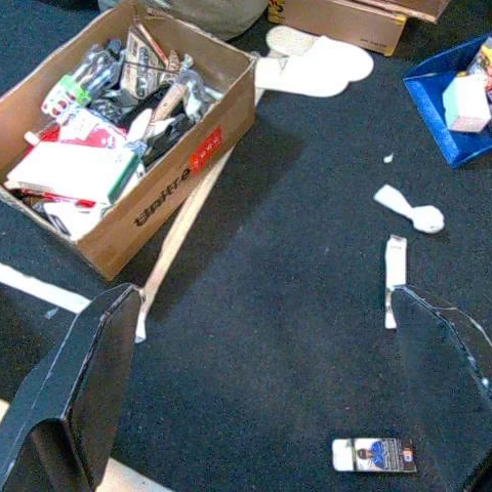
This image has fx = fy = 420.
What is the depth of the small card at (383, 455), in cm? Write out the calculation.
Actual size ≈ 12.4 cm
Edges: (333, 455), (413, 455)
Size in pixels = 413 − 333 = 80 px
Distance from the camera = focal length × actual size ÷ size in pixels = 420 × 12.4 ÷ 80 = 65.1 cm
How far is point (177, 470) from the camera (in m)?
0.67
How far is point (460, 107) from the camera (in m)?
0.85
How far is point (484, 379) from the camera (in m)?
0.07
